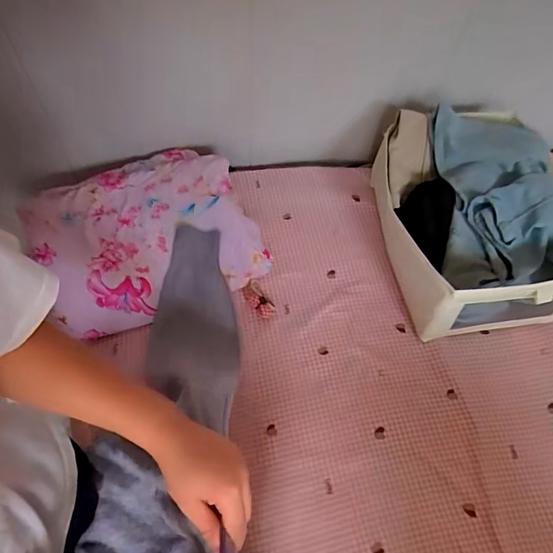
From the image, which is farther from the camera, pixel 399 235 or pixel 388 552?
pixel 399 235

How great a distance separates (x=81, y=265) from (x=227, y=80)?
43.5 centimetres

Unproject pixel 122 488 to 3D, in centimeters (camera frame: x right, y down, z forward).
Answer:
(-22.5, 31.1, 59.7)

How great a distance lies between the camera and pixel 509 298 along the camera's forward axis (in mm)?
689

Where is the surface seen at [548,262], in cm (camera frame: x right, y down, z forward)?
(48.8, -2.4, 78.7)

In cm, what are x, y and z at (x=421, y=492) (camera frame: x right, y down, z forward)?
(22.5, 33.6, 65.2)

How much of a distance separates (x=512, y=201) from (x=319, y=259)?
0.360 meters

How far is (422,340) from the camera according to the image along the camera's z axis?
78.5cm

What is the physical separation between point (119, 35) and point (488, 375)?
75.8 cm

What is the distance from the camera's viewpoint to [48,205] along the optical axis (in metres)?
0.784

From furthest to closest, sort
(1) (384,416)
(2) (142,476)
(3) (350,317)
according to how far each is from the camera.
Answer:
(3) (350,317)
(1) (384,416)
(2) (142,476)

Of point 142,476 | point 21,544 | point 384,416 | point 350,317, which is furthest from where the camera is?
point 350,317

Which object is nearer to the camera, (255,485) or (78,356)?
(78,356)

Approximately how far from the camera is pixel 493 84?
0.894 meters

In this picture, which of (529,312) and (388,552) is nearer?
(388,552)

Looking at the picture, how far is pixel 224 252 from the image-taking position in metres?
0.784

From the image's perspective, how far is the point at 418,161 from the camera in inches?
34.37

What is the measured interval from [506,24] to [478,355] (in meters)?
0.570

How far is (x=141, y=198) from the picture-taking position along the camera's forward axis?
78.6cm

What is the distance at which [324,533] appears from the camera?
2.010ft

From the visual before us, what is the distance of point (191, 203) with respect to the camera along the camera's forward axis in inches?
30.89

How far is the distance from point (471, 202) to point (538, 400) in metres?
0.369

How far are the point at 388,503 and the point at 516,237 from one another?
50.3 centimetres
